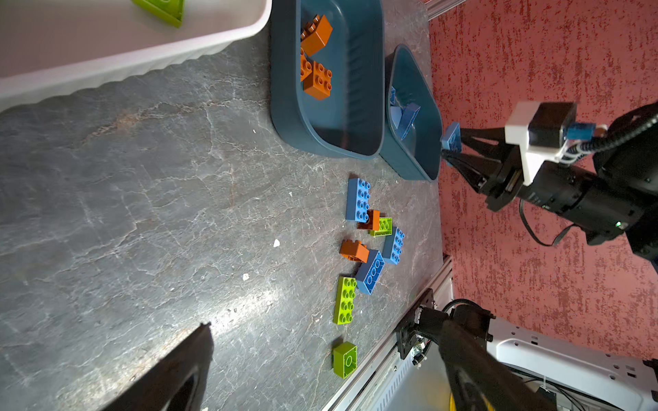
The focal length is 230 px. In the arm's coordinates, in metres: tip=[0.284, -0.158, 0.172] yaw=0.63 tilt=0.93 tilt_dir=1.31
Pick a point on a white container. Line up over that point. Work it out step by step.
White container: at (72, 45)
Where the gripper would land: (190, 274)
Gap right in the picture ≈ -0.078 m
Gap up in the picture ≈ 0.155 m
Picture right, in the arm's axes = (cos(yaw), sin(yaw)) = (cos(0.63), sin(0.63)) = (0.808, 0.589)
Picture up, in the arm's axes = (-sin(yaw), cos(yaw)) = (-0.589, 0.808)
Move = gap right × picture right + gap up × picture up = -0.078 × (0.808, 0.589) + 0.155 × (-0.589, 0.808) = (-0.154, 0.079) m
Goal = tip + move = (0.284, -0.158) + (-0.154, 0.079) = (0.130, -0.079) m
Length of the move = √((-0.154)² + 0.079²) = 0.173 m
Lined up to begin with (within 0.02 m)? 0.173 ≥ 0.02, so no
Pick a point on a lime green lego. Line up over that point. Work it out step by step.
Lime green lego: at (345, 350)
Where the gripper would land: (190, 274)
Gap right in the picture ≈ 0.205 m
Gap up in the picture ≈ -0.133 m
Picture right, in the arm's axes = (cos(yaw), sin(yaw)) = (cos(0.63), sin(0.63)) = (0.808, 0.589)
Picture up, in the arm's axes = (-sin(yaw), cos(yaw)) = (-0.589, 0.808)
Move = gap right × picture right + gap up × picture up = 0.205 × (0.808, 0.589) + (-0.133) × (-0.589, 0.808) = (0.244, 0.013) m
Goal = tip + move = (0.284, -0.158) + (0.244, 0.013) = (0.528, -0.145) m
Length of the move = √(0.244² + 0.013²) = 0.244 m
Lined up to begin with (within 0.02 m)? 0.244 ≥ 0.02, so no
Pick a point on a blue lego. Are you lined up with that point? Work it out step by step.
Blue lego: at (368, 271)
Where the gripper would land: (190, 274)
Gap right in the picture ≈ 0.257 m
Gap up in the picture ≈ -0.034 m
Picture right, in the arm's axes = (cos(yaw), sin(yaw)) = (cos(0.63), sin(0.63)) = (0.808, 0.589)
Picture up, in the arm's axes = (-sin(yaw), cos(yaw)) = (-0.589, 0.808)
Move = gap right × picture right + gap up × picture up = 0.257 × (0.808, 0.589) + (-0.034) × (-0.589, 0.808) = (0.228, 0.124) m
Goal = tip + move = (0.284, -0.158) + (0.228, 0.124) = (0.512, -0.034) m
Length of the move = √(0.228² + 0.124²) = 0.260 m
Lined up (within 0.02 m)? 0.260 ≥ 0.02, so no
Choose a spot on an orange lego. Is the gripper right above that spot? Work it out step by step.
Orange lego: at (316, 35)
Where the gripper would land: (190, 274)
Gap right in the picture ≈ 0.118 m
Gap up in the picture ≈ 0.255 m
Picture right, in the arm's axes = (cos(yaw), sin(yaw)) = (cos(0.63), sin(0.63)) = (0.808, 0.589)
Picture up, in the arm's axes = (-sin(yaw), cos(yaw)) = (-0.589, 0.808)
Move = gap right × picture right + gap up × picture up = 0.118 × (0.808, 0.589) + 0.255 × (-0.589, 0.808) = (-0.055, 0.276) m
Goal = tip + move = (0.284, -0.158) + (-0.055, 0.276) = (0.229, 0.118) m
Length of the move = √((-0.055)² + 0.276²) = 0.281 m
Lined up (within 0.02 m)? 0.281 ≥ 0.02, so no
